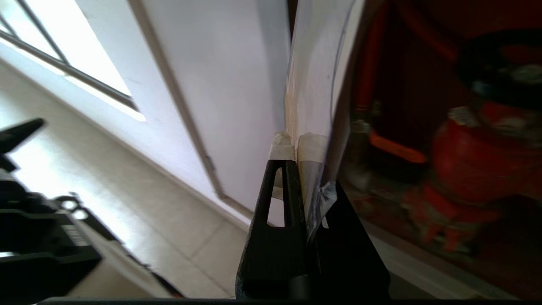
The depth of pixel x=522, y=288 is 34.5 cm.
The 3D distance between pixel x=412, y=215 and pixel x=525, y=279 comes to 14.5 cm.
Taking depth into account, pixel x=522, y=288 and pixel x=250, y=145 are 70.9 cm apart.
